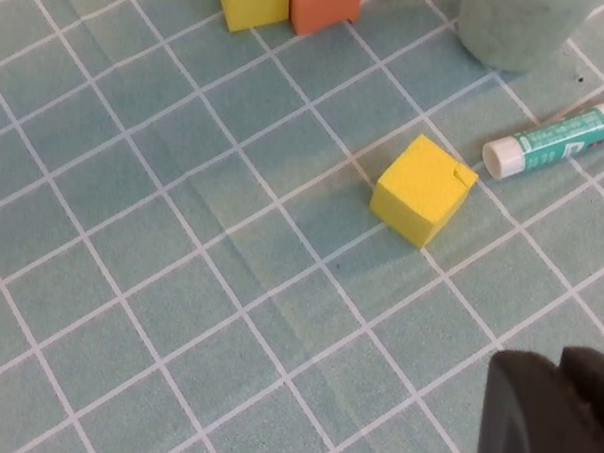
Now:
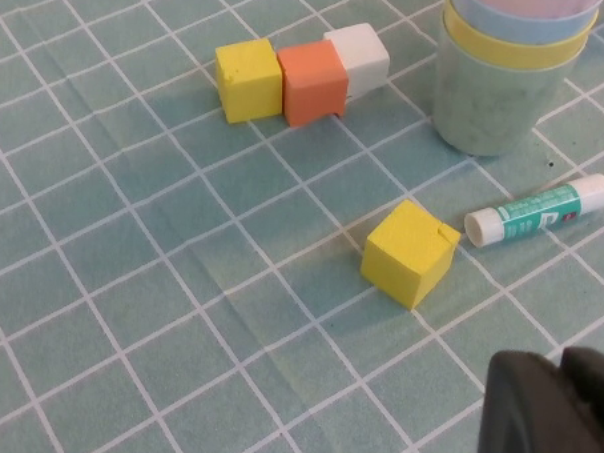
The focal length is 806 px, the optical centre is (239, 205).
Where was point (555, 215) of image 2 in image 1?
[580, 144]
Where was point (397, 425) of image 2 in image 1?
[401, 373]
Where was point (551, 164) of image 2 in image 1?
[581, 79]
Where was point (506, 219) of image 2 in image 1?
[527, 150]
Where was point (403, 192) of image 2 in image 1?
[419, 114]
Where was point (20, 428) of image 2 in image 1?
[22, 375]
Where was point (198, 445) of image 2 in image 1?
[201, 394]
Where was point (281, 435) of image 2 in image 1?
[284, 383]
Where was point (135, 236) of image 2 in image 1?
[131, 166]
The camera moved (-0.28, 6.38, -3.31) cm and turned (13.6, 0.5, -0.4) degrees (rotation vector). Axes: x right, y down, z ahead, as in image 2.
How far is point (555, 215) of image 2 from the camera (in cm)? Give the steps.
In image 1: (580, 144)
Lens distortion: small
Corrected for the turn = (580, 144) rotated by (-13.6, -0.5, 0.4) degrees = (575, 339)
Shift in y = 339 − 215 = 124 px
Pixels from centre = 339 − 205 = 134 px
Depth = (focal length × move down − pixels from centre × move ahead) / shift = (806 × 6.38 − 134 × (-3.31)) / 124 = (5142.28 − (-443.54)) / 124 = 5585.82 / 124 = 45.0 cm
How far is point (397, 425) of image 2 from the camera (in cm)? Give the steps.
In image 1: (401, 373)
Lens distortion: small
Corrected for the turn = (401, 373) rotated by (-13.6, -0.5, 0.4) degrees = (405, 588)
Shift in y = 588 − 425 = 163 px
Pixels from centre = 588 − 205 = 383 px
Depth = (focal length × move down − pixels from centre × move ahead) / shift = (806 × 6.38 − 383 × (-3.31)) / 163 = (5142.28 − (-1267.73)) / 163 = 6410.01 / 163 = 39.3 cm
